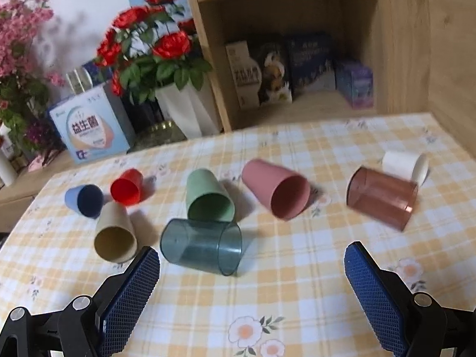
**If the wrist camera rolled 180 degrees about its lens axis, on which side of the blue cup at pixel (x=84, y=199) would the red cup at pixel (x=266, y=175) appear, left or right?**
Left

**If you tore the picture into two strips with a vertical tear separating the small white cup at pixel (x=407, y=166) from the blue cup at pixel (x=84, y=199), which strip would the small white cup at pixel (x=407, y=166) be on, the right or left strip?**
Right

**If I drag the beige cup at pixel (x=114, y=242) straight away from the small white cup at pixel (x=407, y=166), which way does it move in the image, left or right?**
Left

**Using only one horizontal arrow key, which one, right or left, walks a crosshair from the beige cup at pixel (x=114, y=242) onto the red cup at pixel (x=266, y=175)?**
Right

